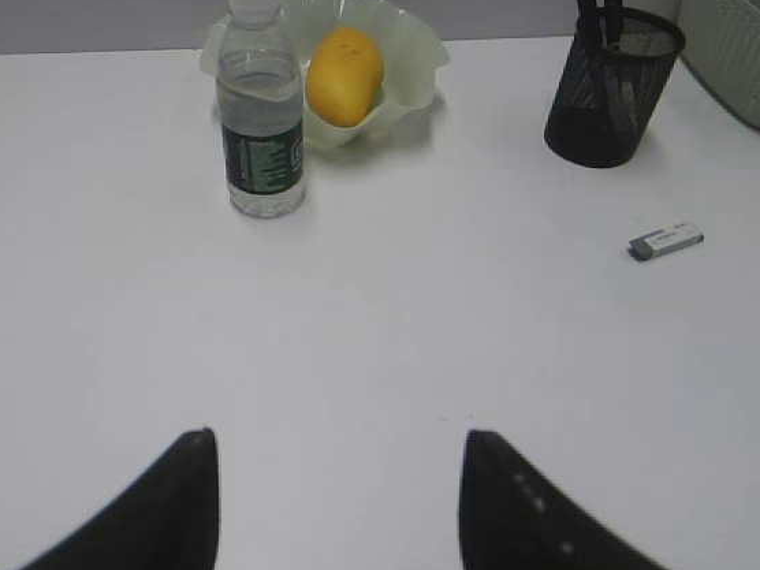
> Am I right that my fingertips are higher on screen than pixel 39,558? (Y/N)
Y
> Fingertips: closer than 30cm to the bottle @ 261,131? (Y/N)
N
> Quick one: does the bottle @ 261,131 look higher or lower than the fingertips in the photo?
higher
